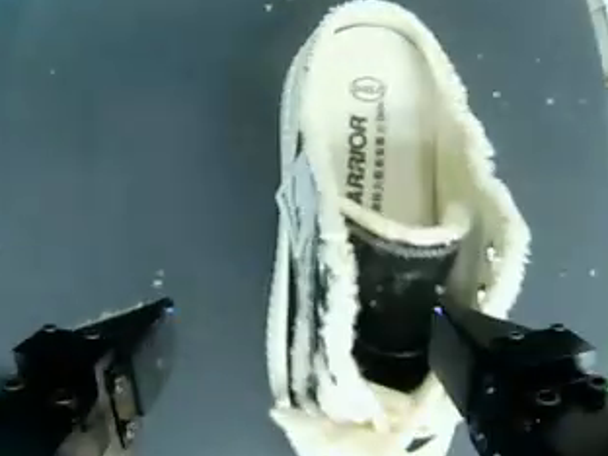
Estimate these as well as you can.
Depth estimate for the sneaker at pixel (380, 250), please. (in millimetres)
The camera sees the sneaker at pixel (380, 250) at a depth of 148 millimetres.
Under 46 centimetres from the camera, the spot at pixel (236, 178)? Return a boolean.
true
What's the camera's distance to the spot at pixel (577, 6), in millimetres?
The depth of the spot at pixel (577, 6) is 233 millimetres.
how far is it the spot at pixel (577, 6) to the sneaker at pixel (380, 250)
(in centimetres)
The straight-line distance between the spot at pixel (577, 6) and the sneaker at pixel (380, 250) is 26.7 centimetres.
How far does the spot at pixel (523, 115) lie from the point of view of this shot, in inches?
The spot at pixel (523, 115) sits 9.2 inches from the camera.
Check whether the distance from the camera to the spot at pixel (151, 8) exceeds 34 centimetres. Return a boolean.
false
